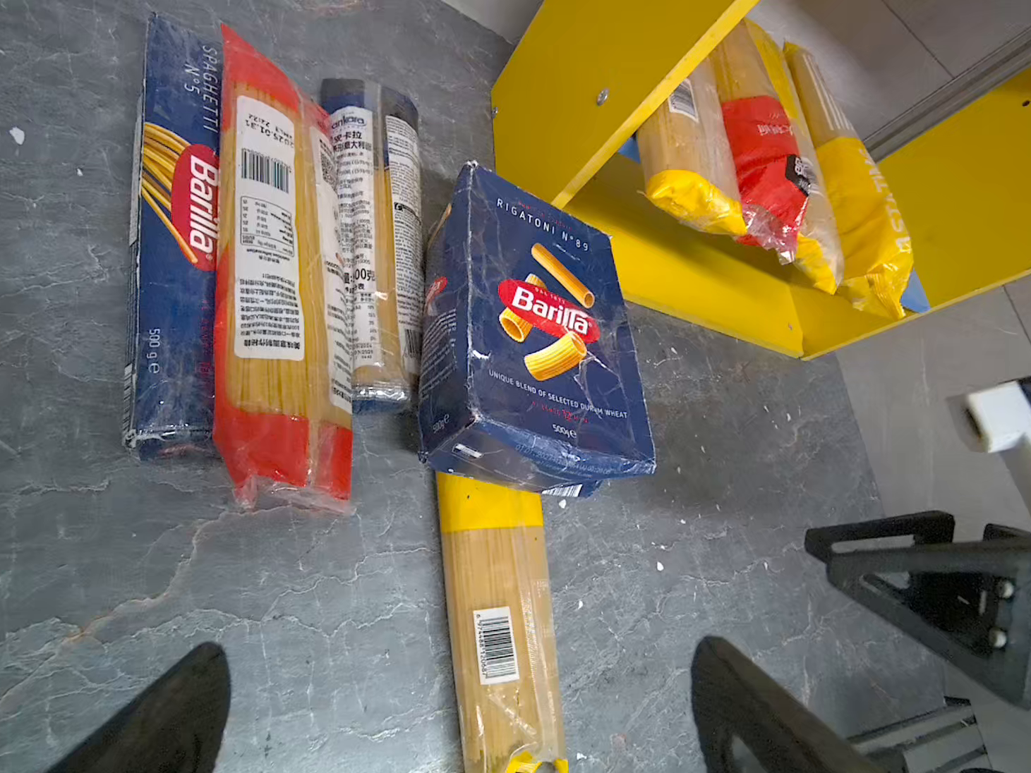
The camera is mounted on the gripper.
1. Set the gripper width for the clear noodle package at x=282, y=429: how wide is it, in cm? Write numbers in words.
seven centimetres
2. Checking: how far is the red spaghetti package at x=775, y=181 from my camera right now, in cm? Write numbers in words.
thirty-three centimetres
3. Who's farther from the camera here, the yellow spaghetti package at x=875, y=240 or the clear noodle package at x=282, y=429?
the yellow spaghetti package
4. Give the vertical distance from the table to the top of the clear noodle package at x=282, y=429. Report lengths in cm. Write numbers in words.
six centimetres
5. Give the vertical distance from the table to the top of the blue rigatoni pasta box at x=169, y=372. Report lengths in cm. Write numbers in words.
four centimetres
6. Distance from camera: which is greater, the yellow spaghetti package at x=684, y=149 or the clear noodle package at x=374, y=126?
the clear noodle package
